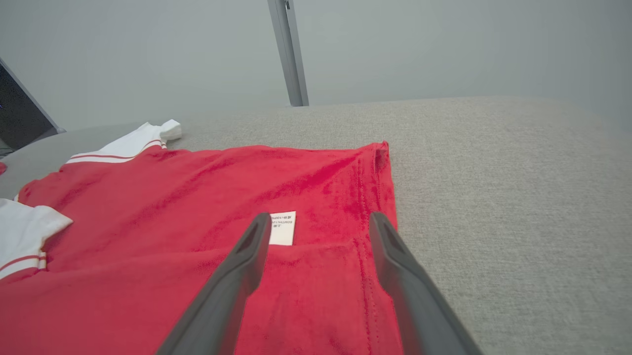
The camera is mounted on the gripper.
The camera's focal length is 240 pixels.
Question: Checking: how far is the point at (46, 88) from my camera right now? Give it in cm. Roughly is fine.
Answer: 79 cm

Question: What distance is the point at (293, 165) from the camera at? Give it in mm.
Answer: 233 mm

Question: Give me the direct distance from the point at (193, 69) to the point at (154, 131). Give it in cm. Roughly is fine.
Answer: 46 cm

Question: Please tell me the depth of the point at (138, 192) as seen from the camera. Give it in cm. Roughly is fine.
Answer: 24 cm

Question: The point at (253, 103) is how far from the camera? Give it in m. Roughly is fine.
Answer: 0.72 m

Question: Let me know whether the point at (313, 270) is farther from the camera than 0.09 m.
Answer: yes

